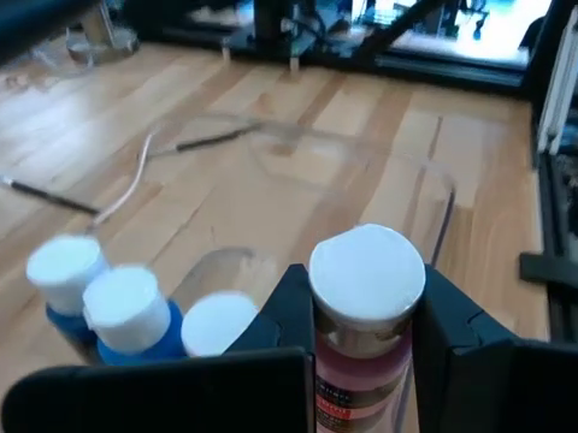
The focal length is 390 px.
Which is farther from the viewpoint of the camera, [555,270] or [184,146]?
[184,146]

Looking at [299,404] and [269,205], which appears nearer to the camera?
[299,404]

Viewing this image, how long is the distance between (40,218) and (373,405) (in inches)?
13.00

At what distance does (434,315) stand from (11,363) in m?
0.265

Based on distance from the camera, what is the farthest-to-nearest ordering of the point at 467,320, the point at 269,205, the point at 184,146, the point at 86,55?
the point at 86,55
the point at 184,146
the point at 269,205
the point at 467,320

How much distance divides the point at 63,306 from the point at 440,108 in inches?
17.39

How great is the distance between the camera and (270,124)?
0.444 meters

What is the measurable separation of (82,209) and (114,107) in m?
0.190

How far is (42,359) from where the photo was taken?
0.800 ft

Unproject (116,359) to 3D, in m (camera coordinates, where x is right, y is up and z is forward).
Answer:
(-0.065, -0.054, 0.152)

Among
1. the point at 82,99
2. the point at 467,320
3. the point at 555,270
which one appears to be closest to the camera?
the point at 467,320

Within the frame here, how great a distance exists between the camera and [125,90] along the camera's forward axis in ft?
1.692

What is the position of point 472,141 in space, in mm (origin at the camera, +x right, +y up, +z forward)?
(200, 82, 410)

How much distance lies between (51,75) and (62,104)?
9.9 centimetres

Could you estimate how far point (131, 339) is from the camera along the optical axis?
14.5 cm

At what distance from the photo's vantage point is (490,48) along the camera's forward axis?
540 millimetres

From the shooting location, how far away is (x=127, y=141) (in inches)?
16.69

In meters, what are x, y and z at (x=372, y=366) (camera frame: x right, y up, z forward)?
(0.021, -0.037, 0.094)

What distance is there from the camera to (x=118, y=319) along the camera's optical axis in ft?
0.461

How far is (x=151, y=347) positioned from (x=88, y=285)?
3.3cm

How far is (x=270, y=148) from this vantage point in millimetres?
408

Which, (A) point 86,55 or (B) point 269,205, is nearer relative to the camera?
(B) point 269,205

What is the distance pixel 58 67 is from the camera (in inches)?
22.58
